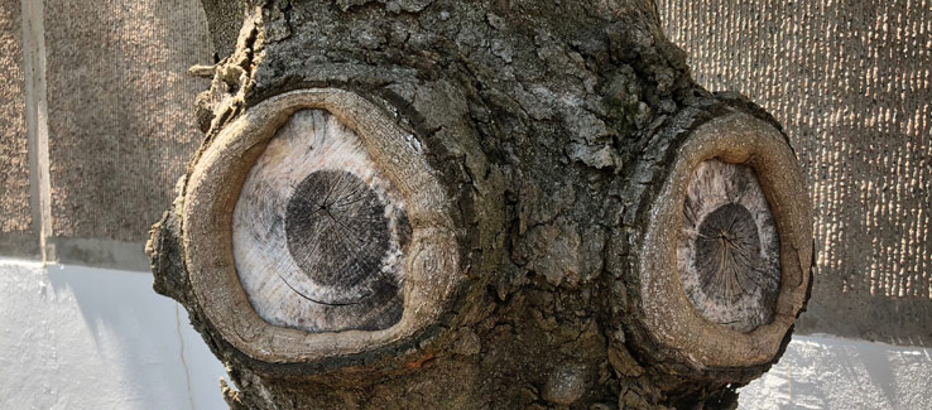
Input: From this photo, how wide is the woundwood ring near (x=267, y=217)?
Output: About 20.8 centimetres.
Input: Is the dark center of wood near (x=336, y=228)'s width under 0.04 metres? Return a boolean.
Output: False
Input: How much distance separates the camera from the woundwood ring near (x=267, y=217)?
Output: About 103.4 centimetres.
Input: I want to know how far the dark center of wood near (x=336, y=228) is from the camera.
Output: About 101.0 centimetres.
